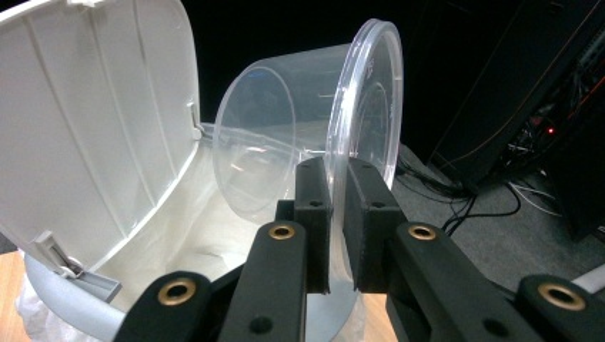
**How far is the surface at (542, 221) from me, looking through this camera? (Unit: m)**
It's roughly 1.540 meters from the lens.

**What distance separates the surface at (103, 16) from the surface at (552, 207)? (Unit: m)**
That's roughly 2.070 meters.

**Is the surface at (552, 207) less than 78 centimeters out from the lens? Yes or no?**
no

